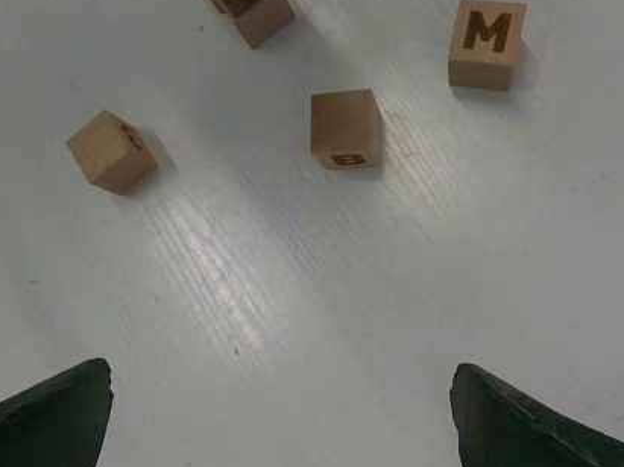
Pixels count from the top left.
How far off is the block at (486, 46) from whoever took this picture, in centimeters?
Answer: ~26.8 cm
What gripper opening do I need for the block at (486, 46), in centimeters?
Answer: ~3.0 cm
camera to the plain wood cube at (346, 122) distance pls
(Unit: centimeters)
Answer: ~28.3 cm
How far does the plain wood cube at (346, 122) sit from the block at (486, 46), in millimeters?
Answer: ~71 mm
